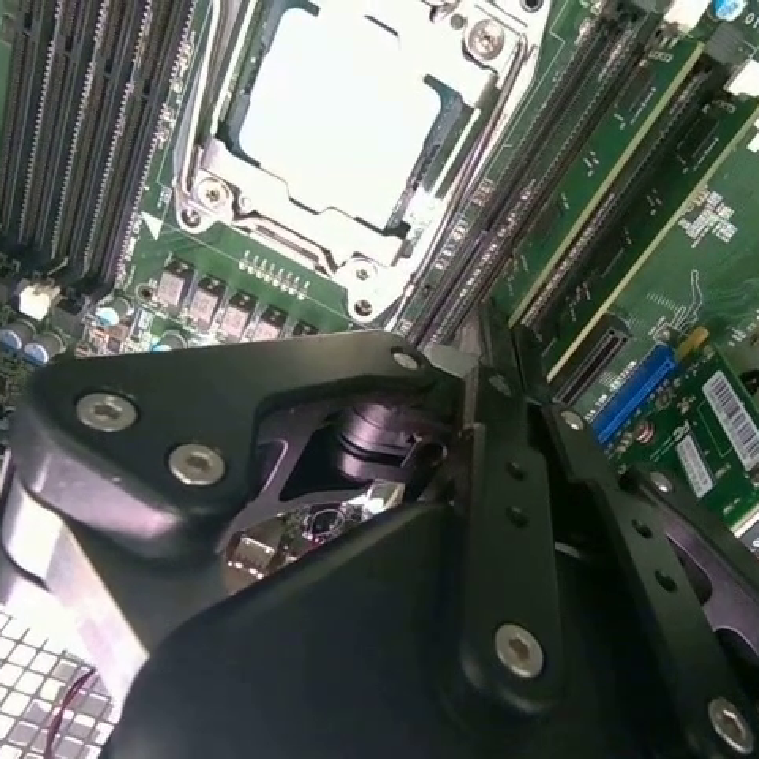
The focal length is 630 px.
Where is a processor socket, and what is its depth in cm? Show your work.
Pixel: (364, 111)
Edges: (237, 46), (472, 173)
Size in pixels = sqrt((472 - 237)**2 + (173 - 46)**2) = 267 px
Real size ~ 6.6 cm
Depth = focal length * real size / size in pixels = 630 * 6.6 / 267 = 15.6 cm
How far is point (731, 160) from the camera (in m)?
0.163
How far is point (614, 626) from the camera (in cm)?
8.2
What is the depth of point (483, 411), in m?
0.116
